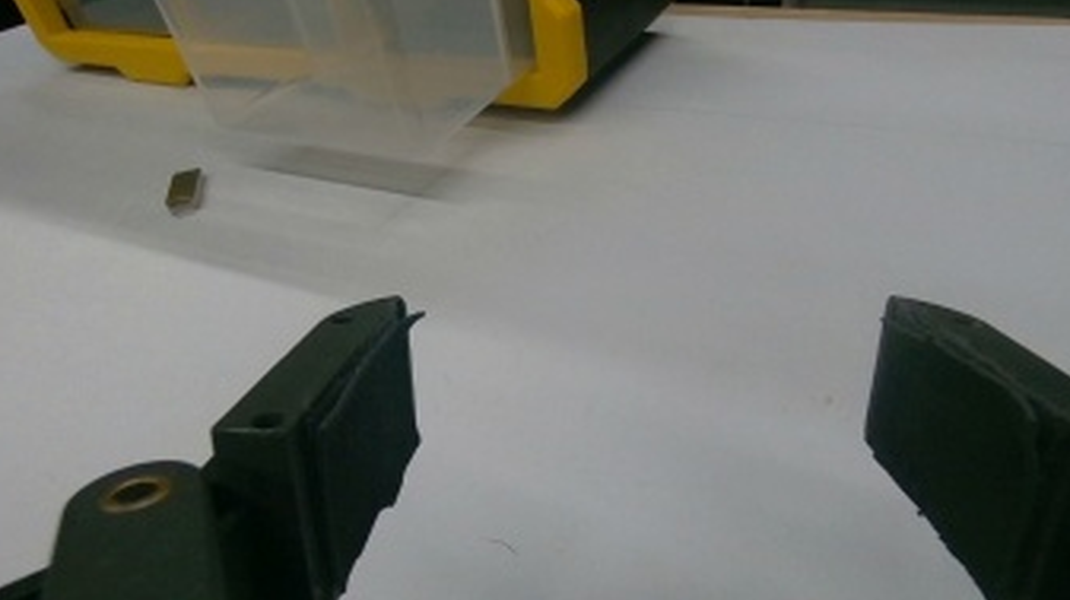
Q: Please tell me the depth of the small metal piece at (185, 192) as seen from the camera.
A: About 29.7 cm
